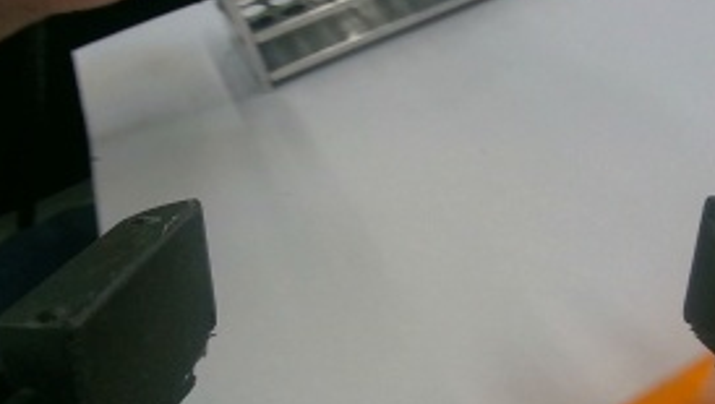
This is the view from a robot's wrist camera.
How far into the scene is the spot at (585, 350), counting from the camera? That's 8.3in.
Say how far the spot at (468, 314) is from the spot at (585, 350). They're about 2.0in apart.
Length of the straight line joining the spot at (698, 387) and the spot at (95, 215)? Estimated: 16.2in.
